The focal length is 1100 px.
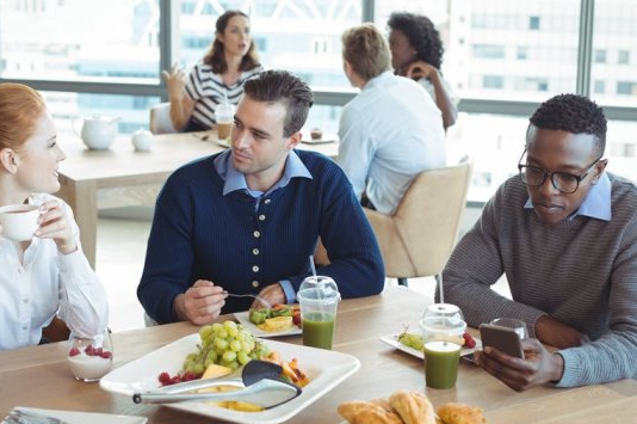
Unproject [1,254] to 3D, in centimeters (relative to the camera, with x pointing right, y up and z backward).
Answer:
(-69, -9, -237)

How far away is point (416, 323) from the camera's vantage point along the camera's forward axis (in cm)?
238

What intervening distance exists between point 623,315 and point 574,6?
3.86 metres

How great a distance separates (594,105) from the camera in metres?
2.41

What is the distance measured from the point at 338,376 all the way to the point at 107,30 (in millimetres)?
4891

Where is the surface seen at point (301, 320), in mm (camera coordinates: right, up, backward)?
(-36, -227, -2296)

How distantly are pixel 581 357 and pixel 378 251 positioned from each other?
0.81 m

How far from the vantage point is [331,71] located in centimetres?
628

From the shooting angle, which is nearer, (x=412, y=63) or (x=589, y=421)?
(x=589, y=421)

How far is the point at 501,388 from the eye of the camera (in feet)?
6.69

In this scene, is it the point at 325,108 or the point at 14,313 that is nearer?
the point at 14,313

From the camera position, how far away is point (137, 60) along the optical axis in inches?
254

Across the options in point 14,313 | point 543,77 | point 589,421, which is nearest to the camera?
point 589,421

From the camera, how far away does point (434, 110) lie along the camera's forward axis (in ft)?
14.1

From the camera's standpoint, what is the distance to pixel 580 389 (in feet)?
6.71

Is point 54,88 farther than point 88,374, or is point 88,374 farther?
point 54,88

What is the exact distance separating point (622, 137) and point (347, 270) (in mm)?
3675

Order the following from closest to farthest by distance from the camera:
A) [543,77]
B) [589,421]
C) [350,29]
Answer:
[589,421]
[350,29]
[543,77]

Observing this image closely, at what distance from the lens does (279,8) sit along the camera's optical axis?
628 cm

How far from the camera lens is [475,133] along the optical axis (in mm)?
6170

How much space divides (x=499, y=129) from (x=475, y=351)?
161 inches

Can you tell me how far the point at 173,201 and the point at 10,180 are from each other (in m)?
0.42

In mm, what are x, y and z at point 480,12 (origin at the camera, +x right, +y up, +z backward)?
(881, 1086, -5994)
